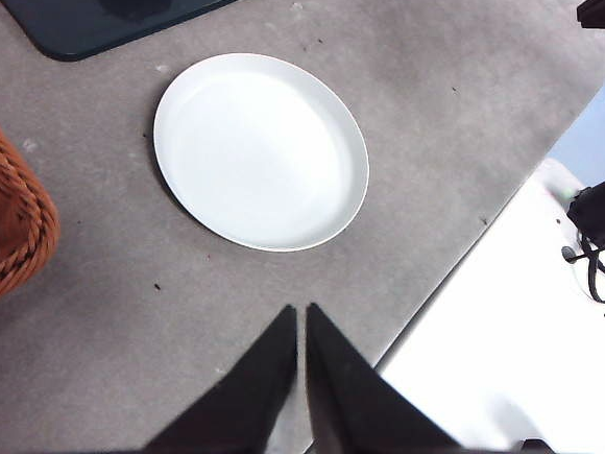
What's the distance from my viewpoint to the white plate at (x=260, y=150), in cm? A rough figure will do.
41
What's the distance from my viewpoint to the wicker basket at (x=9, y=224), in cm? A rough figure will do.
28
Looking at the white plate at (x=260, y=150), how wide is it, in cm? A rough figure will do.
19
